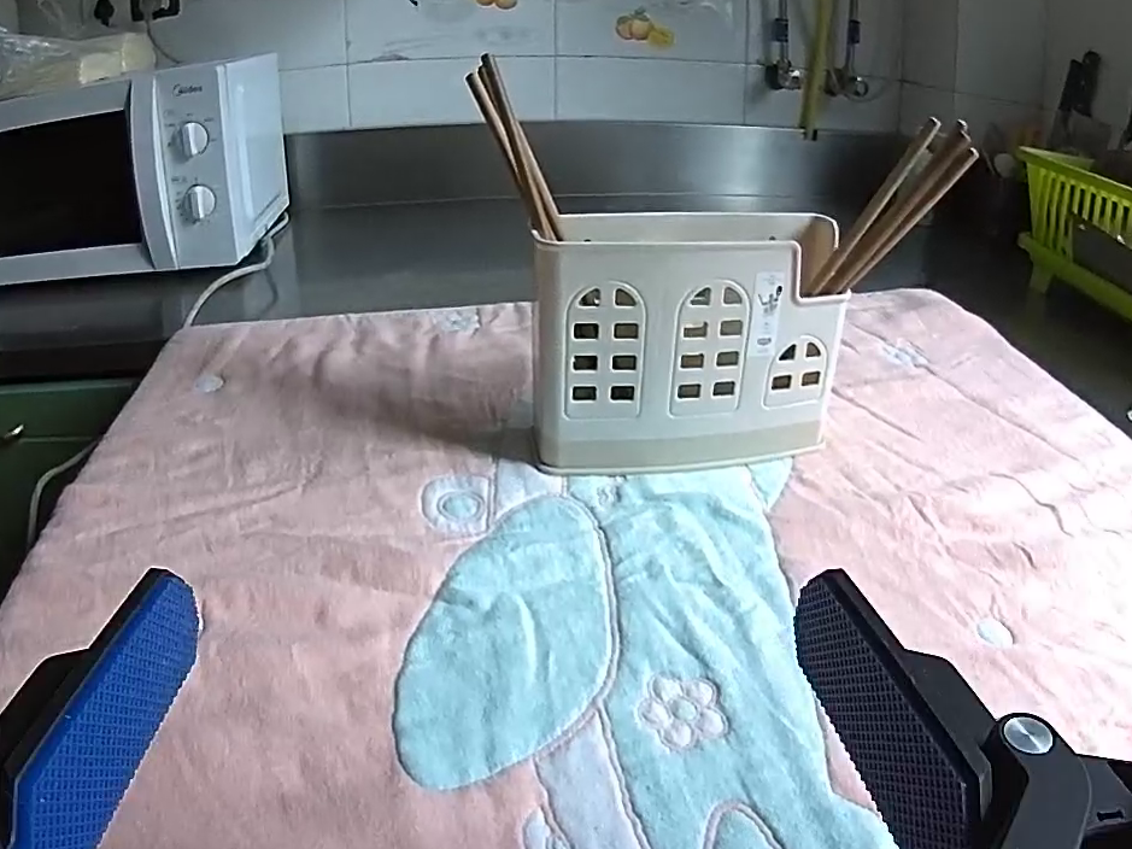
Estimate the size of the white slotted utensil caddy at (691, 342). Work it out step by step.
True span: about 15.6 cm
Endpoints: (691, 214), (691, 467)
Span in pixels = 467 - 214 = 253 px
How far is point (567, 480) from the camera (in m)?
0.440
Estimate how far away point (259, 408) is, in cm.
52.3
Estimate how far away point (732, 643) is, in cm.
31.3
